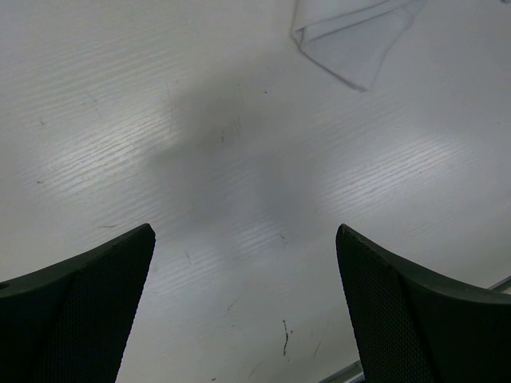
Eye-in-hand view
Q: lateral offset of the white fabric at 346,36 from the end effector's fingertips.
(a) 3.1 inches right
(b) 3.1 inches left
a
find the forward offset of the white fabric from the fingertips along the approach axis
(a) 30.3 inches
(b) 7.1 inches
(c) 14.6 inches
b
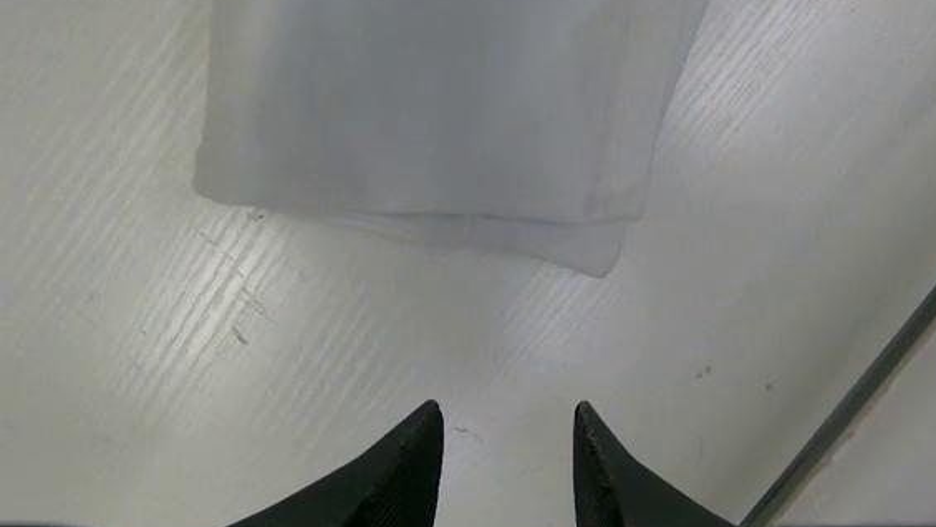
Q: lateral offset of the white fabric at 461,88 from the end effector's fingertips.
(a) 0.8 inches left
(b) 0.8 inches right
a
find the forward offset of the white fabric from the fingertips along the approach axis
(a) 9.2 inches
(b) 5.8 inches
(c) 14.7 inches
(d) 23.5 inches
b
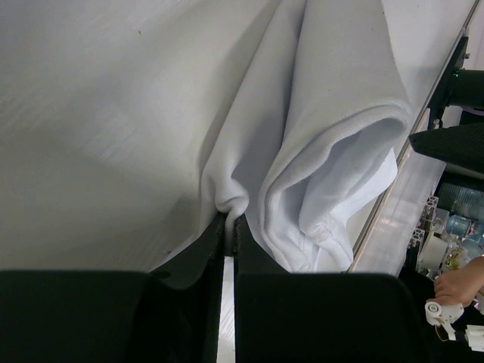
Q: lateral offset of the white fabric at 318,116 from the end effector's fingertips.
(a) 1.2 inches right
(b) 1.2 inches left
a
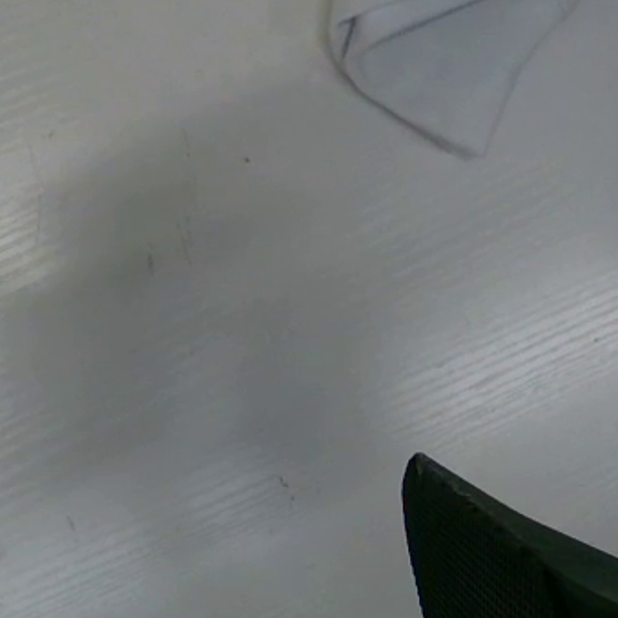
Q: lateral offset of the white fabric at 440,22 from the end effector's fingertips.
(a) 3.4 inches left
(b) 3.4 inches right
b
